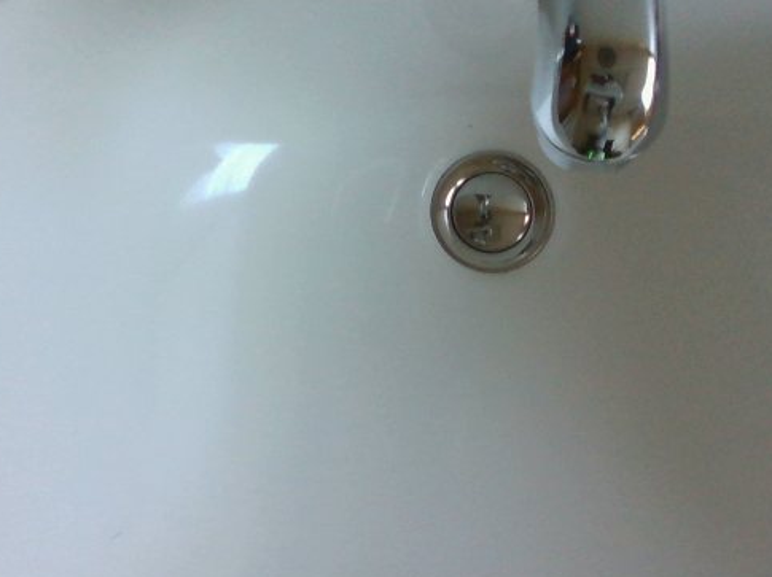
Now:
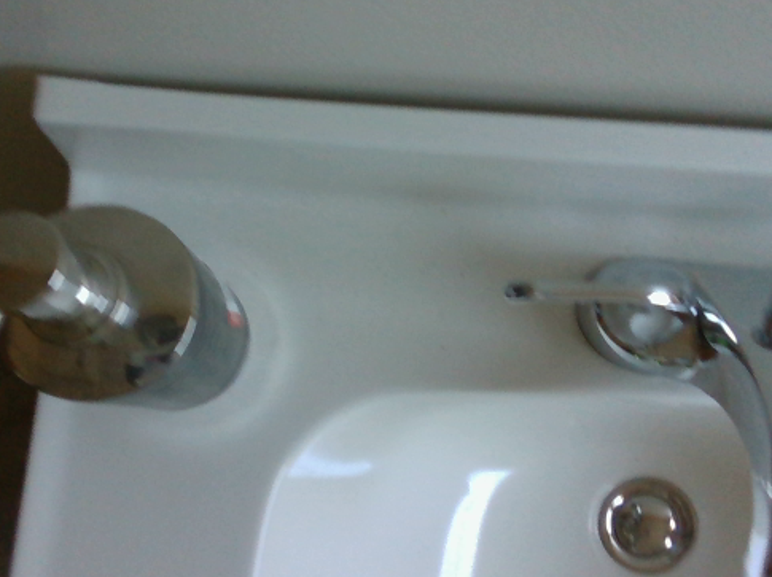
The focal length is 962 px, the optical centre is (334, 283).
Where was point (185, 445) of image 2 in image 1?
out of view
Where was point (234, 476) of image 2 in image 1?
out of view
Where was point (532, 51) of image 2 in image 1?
out of view
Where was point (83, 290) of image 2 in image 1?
out of view
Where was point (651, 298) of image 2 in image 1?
out of view
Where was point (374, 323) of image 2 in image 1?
out of view
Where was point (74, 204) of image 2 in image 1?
out of view
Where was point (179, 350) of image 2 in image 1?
out of view
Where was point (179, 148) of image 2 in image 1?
out of view
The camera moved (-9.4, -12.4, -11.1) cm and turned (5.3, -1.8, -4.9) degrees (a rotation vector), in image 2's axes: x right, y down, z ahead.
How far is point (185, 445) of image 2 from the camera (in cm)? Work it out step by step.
Match in image 1: out of view, so can't triangulate
Depth by eye ~ 42.4 cm
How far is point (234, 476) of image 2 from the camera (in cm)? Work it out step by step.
Match in image 1: out of view, so can't triangulate
Depth by eye ~ 42.3 cm
